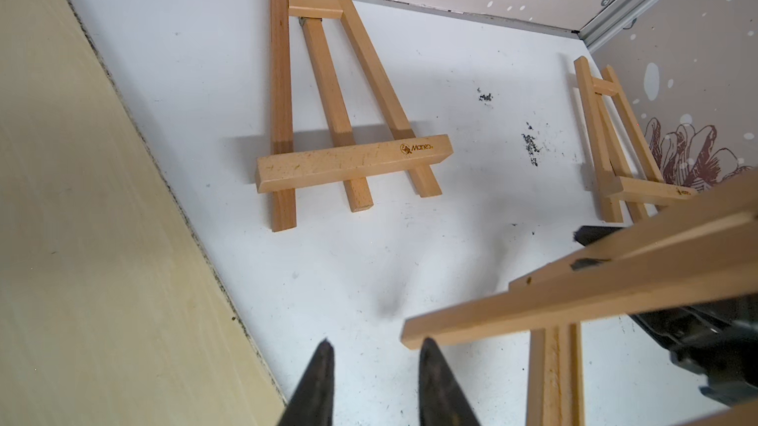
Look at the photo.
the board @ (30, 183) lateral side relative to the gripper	Left.
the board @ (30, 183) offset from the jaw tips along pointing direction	12.6 cm.
